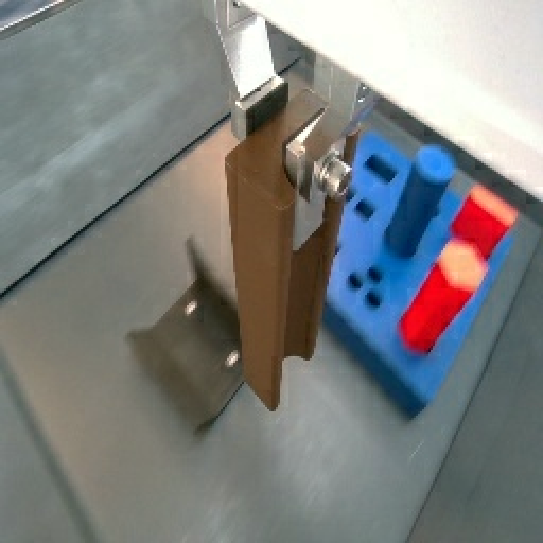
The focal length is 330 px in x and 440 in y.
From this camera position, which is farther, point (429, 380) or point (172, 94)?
point (172, 94)

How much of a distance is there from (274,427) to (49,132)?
1.391 ft

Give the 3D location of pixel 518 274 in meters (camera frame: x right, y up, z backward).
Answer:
(0.362, -0.003, -0.468)

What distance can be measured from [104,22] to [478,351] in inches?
24.58

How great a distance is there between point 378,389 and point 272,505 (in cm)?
15.9

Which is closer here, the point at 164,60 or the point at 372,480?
the point at 372,480

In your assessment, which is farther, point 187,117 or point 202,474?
point 187,117

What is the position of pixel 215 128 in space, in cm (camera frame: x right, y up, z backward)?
(-8.8, 19.0, -58.3)

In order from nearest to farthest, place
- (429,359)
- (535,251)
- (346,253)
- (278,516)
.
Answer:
(278,516) < (429,359) < (346,253) < (535,251)

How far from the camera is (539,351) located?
0.374 m

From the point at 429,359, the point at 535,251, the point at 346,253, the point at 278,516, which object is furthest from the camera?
the point at 535,251

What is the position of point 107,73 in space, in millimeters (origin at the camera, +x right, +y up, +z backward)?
(-236, 222, -489)

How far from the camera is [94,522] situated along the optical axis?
1.087ft

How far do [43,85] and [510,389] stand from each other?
2.143 ft

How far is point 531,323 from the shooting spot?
1.326 ft

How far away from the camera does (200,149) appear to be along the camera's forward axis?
0.560 meters

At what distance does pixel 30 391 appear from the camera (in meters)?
0.384

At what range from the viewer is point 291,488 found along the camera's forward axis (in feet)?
1.144

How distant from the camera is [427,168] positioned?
0.337 metres

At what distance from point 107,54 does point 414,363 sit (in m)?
0.526

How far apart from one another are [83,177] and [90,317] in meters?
0.160

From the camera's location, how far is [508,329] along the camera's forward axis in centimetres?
41.8

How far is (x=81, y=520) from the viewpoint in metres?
0.332
